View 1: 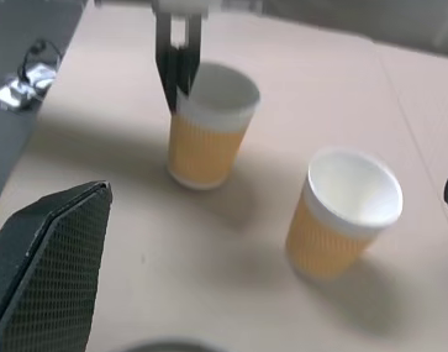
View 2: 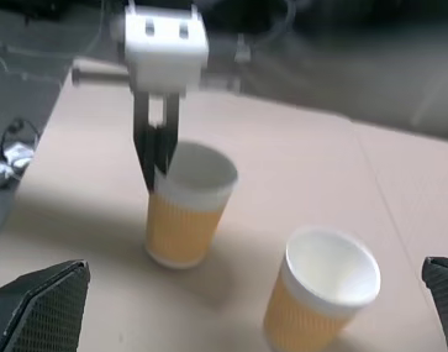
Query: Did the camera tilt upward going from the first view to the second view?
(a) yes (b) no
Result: a
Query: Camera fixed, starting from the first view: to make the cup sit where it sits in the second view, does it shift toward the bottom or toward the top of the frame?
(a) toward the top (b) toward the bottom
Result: b
